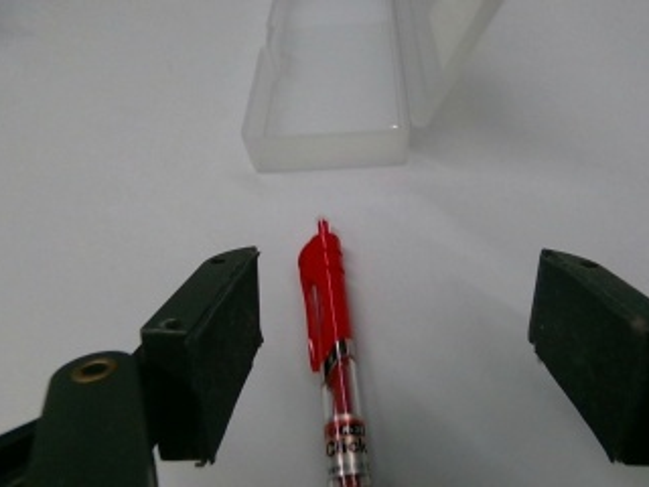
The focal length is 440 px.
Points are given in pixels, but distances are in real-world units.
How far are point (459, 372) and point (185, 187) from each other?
138mm

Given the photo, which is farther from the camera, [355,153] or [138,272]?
[355,153]

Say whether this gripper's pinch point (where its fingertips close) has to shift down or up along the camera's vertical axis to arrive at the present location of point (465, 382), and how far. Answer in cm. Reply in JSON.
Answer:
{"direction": "down", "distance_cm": 3.6}

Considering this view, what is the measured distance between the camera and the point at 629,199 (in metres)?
0.168

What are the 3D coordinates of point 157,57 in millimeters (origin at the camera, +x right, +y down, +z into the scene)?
(-101, -112, 272)

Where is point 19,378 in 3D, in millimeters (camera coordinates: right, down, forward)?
(-102, 45, 153)

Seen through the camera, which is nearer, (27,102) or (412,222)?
(412,222)

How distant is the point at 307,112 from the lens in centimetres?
22.4

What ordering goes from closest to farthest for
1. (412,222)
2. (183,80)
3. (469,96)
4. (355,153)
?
1. (412,222)
2. (355,153)
3. (469,96)
4. (183,80)

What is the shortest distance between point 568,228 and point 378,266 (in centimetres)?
7.5

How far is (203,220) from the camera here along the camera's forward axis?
0.613 ft

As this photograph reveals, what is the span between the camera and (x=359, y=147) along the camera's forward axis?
194 millimetres

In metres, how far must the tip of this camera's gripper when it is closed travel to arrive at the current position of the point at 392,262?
0.052

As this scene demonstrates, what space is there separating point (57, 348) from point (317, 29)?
22.3cm

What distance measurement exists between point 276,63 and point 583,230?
0.184 m

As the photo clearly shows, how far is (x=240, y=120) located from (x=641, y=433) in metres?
0.206

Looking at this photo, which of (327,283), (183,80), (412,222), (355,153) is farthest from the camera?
(183,80)

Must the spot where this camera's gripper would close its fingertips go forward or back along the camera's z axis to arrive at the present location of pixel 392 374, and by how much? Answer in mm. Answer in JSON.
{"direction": "forward", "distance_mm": 26}

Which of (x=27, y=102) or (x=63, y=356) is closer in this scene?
(x=63, y=356)

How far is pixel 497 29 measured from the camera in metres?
0.255

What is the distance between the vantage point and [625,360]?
67 millimetres

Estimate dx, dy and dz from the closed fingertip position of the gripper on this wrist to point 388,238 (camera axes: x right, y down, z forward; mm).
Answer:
(9, -8, 59)

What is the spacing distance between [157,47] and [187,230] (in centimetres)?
15.8

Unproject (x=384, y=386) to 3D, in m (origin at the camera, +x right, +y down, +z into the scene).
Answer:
(0.019, 0.044, 0.136)

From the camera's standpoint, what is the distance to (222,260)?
94 mm

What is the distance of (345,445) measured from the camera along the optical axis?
0.395 ft

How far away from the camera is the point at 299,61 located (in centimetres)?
25.3
